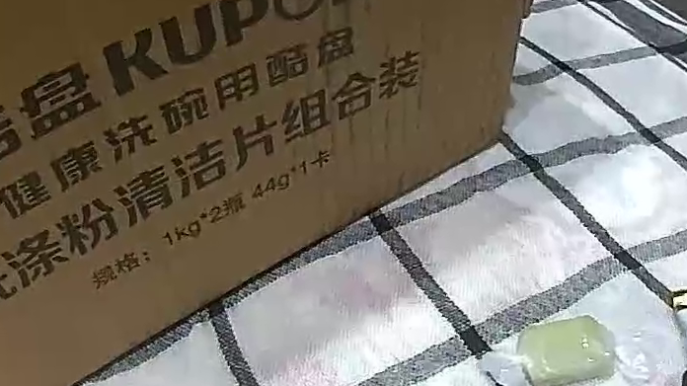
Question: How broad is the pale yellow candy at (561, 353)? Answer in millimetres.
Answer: That'd be about 18 mm.

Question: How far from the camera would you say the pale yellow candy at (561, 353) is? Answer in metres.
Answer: Its depth is about 0.159 m.

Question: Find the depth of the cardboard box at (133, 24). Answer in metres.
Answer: The cardboard box at (133, 24) sits about 0.102 m away.

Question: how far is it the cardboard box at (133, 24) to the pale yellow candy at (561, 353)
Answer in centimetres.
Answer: My estimate is 13.1 cm.

